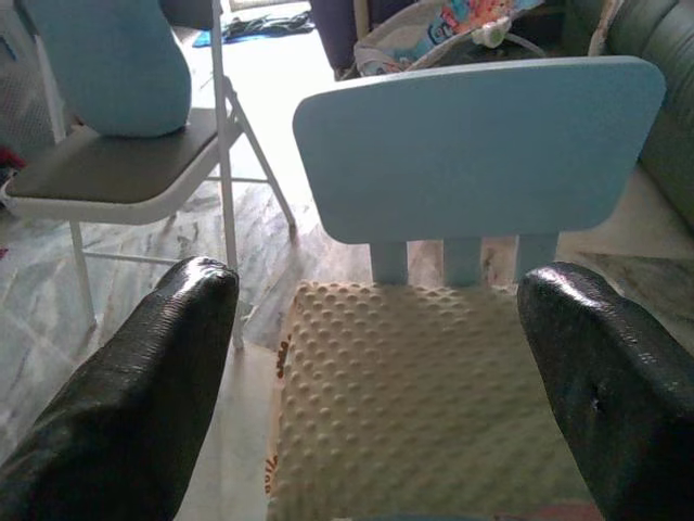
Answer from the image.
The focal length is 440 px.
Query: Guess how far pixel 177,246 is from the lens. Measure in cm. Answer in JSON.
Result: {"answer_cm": 123.2}
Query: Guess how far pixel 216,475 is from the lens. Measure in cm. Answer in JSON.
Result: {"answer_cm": 81.5}
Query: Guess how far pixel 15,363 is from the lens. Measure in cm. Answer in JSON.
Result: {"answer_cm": 103.0}
